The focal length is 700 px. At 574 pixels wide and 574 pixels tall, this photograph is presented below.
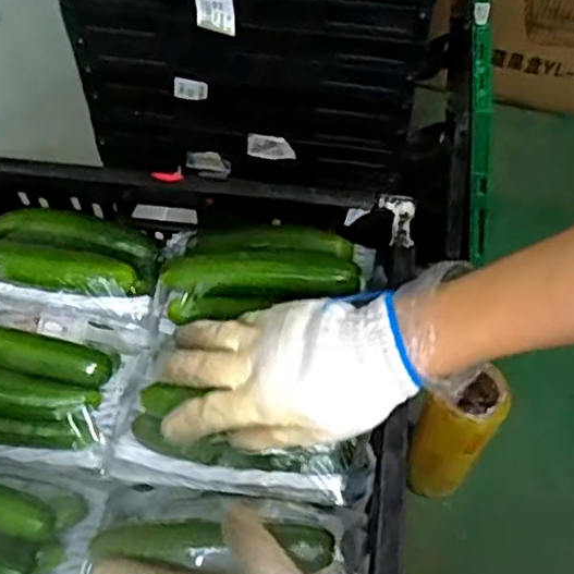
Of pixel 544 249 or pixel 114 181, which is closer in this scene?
pixel 544 249

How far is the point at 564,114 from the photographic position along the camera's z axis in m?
1.869

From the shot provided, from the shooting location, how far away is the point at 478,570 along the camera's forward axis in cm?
125.4

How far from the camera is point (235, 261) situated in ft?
1.709

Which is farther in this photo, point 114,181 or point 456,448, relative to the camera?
point 456,448

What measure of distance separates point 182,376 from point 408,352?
0.153 meters

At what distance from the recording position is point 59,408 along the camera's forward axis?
1.618ft

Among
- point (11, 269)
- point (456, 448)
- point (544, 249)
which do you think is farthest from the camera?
point (456, 448)

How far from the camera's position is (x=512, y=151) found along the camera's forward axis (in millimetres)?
1955

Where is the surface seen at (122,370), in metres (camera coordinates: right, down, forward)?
(-0.129, 0.065, 0.545)

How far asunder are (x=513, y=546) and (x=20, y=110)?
108.1 cm

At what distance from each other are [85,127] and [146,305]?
41.2cm

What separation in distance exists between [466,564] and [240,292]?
945 millimetres

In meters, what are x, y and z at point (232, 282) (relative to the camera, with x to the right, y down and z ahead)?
(-0.041, -0.003, 0.523)

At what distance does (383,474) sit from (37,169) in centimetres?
35.9

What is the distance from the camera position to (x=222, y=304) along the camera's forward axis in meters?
0.533

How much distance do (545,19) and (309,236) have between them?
1.308 meters

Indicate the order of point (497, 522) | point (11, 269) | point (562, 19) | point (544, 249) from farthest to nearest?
point (562, 19), point (497, 522), point (11, 269), point (544, 249)

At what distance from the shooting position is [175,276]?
0.533 meters

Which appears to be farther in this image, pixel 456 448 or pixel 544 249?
pixel 456 448

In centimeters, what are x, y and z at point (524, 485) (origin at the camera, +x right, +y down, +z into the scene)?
(42.6, 35.6, 128.9)

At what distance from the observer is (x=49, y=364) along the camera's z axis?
0.497 meters

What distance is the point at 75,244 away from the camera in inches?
22.19
